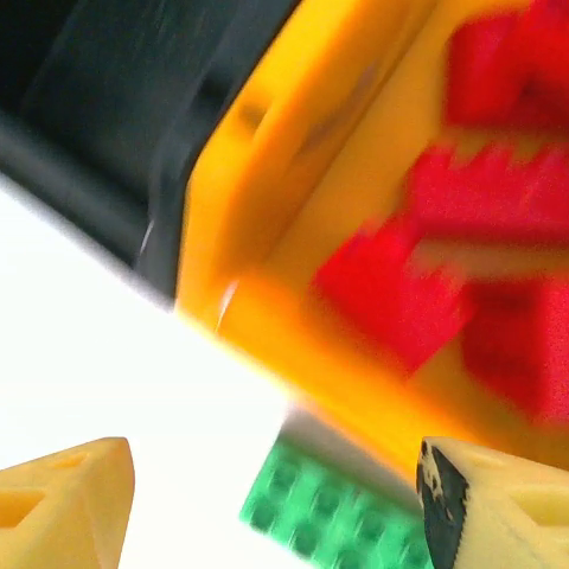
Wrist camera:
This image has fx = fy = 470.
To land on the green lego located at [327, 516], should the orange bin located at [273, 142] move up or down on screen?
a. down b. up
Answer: a. down
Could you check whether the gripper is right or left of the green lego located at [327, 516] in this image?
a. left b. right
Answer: a. left
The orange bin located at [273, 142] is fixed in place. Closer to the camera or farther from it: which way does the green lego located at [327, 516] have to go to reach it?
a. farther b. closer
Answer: b. closer
